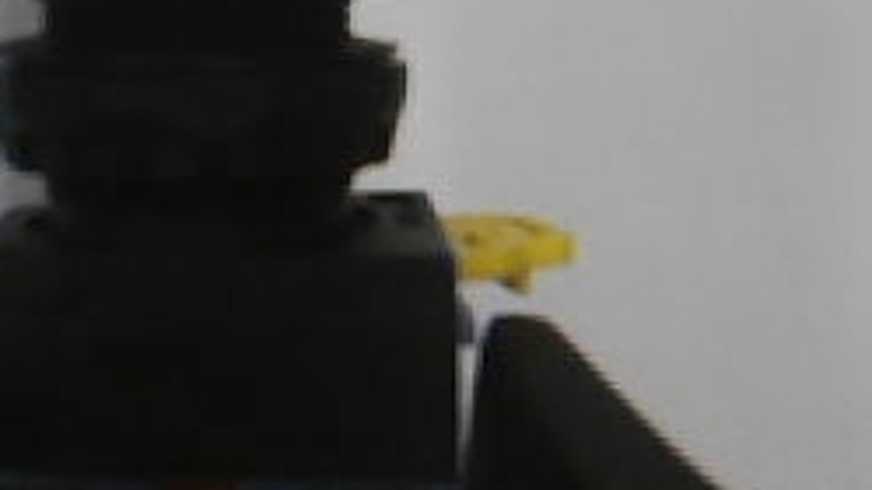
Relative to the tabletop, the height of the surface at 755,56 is 0 centimetres.
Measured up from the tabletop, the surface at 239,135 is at 5 centimetres.
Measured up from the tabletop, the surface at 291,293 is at 5 centimetres.
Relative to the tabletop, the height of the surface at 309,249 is 5 centimetres.
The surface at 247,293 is 5 centimetres above the tabletop.
